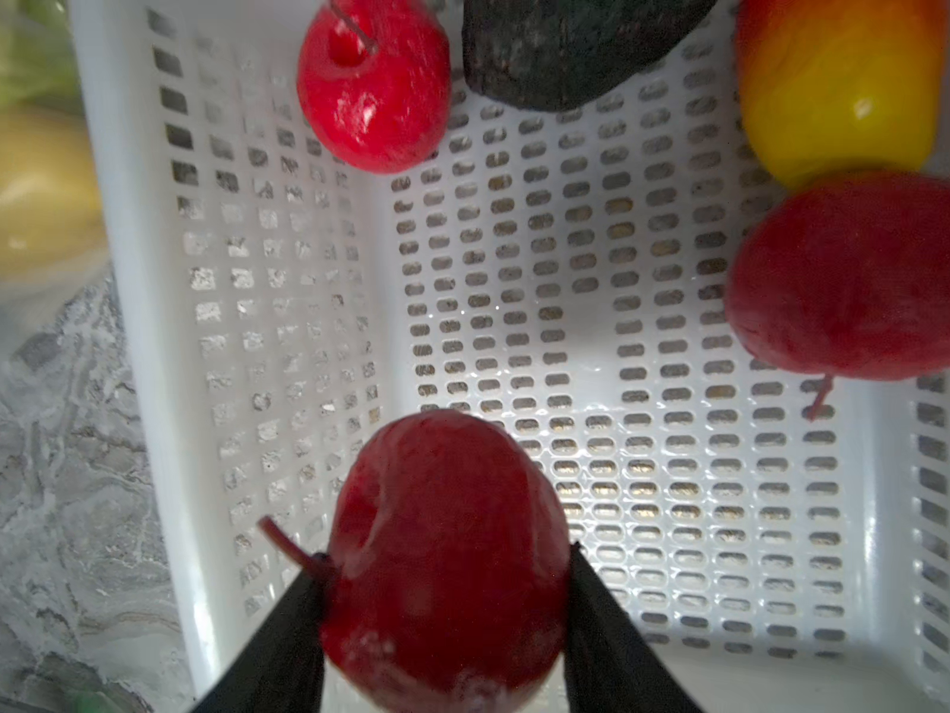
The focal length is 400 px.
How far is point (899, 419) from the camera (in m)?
0.14
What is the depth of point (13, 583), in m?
0.35
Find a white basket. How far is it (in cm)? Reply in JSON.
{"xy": [505, 283], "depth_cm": 18.3}
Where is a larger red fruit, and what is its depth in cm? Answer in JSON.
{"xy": [449, 545], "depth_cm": 7.4}
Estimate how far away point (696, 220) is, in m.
0.16
